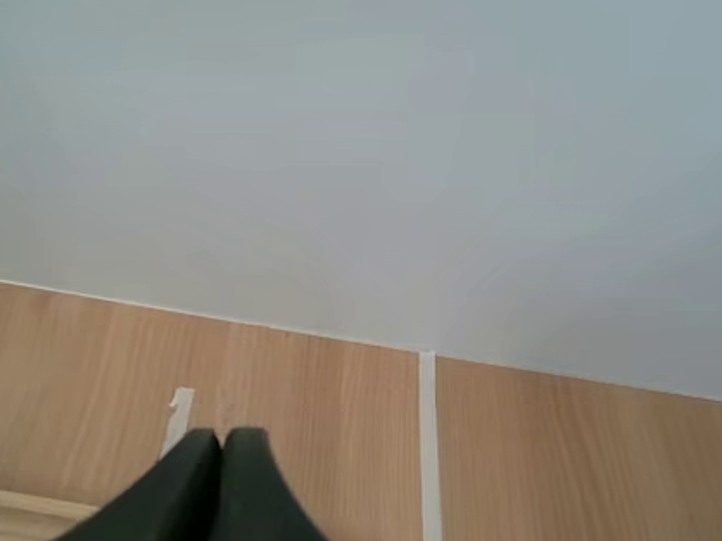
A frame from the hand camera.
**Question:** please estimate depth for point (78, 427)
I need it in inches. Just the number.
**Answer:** 15.6

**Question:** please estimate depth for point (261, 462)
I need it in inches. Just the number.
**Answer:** 4.1

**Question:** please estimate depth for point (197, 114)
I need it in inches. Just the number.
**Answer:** 13.0

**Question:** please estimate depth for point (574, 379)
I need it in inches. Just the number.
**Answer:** 19.8

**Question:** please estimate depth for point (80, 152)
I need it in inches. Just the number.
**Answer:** 13.8

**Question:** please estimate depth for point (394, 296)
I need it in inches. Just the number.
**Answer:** 17.3

